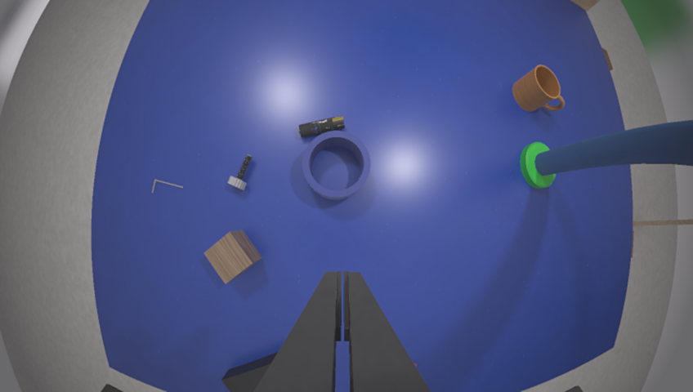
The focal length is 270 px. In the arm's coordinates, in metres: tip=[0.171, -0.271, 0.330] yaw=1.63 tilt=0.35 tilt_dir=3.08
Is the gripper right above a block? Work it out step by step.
Block: at (232, 255)
Where the gripper would land: (334, 232)
Gap right in the image ≈ -0.144 m
Gap up in the image ≈ -0.033 m
Image right, in the arm's axes = (cos(yaw), sin(yaw)) = (cos(1.63), sin(1.63)) = (-0.059, 0.998)
Image up, in the arm's axes = (-sin(yaw), cos(yaw)) = (-0.998, -0.059)
Move = gap right × image right + gap up × image up = -0.144 × (-0.059, 0.998) + (-0.033) × (-0.998, -0.059) = (0.041, -0.142) m
Target = tip + move = (0.171, -0.271) + (0.041, -0.142) = (0.212, -0.413) m
Length of the move = √(0.041² + (-0.142)²) = 0.148 m
Lined up (within 0.02 m)? 0.148 ≥ 0.02, so no
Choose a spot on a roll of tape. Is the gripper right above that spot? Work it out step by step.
Roll of tape: at (337, 141)
Where the gripper would land: (334, 232)
Gap right in the image ≈ 0.002 m
Gap up in the image ≈ 0.134 m
Image right, in the arm's axes = (cos(yaw), sin(yaw)) = (cos(1.63), sin(1.63)) = (-0.059, 0.998)
Image up, in the arm's axes = (-sin(yaw), cos(yaw)) = (-0.998, -0.059)
Move = gap right × image right + gap up × image up = 0.002 × (-0.059, 0.998) + 0.134 × (-0.998, -0.059) = (-0.134, -0.006) m
Target = tip + move = (0.171, -0.271) + (-0.134, -0.006) = (0.037, -0.277) m
Length of the move = √((-0.134)² + (-0.006)²) = 0.134 m
Lined up (within 0.02 m)? 0.134 ≥ 0.02, so no
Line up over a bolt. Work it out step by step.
Bolt: at (238, 180)
Where the gripper would land: (334, 232)
Gap right in the image ≈ -0.147 m
Gap up in the image ≈ 0.076 m
Image right, in the arm's axes = (cos(yaw), sin(yaw)) = (cos(1.63), sin(1.63)) = (-0.059, 0.998)
Image up, in the arm's axes = (-sin(yaw), cos(yaw)) = (-0.998, -0.059)
Move = gap right × image right + gap up × image up = -0.147 × (-0.059, 0.998) + 0.076 × (-0.998, -0.059) = (-0.067, -0.151) m
Target = tip + move = (0.171, -0.271) + (-0.067, -0.151) = (0.104, -0.422) m
Length of the move = √((-0.067)² + (-0.151)²) = 0.165 m
Lined up before the move (within 0.02 m)? 0.165 ≥ 0.02, so no
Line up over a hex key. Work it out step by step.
Hex key: at (165, 183)
Where the gripper would land: (334, 232)
Gap right in the image ≈ -0.301 m
Gap up in the image ≈ 0.075 m
Image right, in the arm's axes = (cos(yaw), sin(yaw)) = (cos(1.63), sin(1.63)) = (-0.059, 0.998)
Image up, in the arm's axes = (-sin(yaw), cos(yaw)) = (-0.998, -0.059)
Move = gap right × image right + gap up × image up = -0.301 × (-0.059, 0.998) + 0.075 × (-0.998, -0.059) = (-0.057, -0.305) m
Target = tip + move = (0.171, -0.271) + (-0.057, -0.305) = (0.114, -0.576) m
Length of the move = √((-0.057)² + (-0.305)²) = 0.310 m
Lined up before the move (within 0.02 m)? 0.310 ≥ 0.02, so no
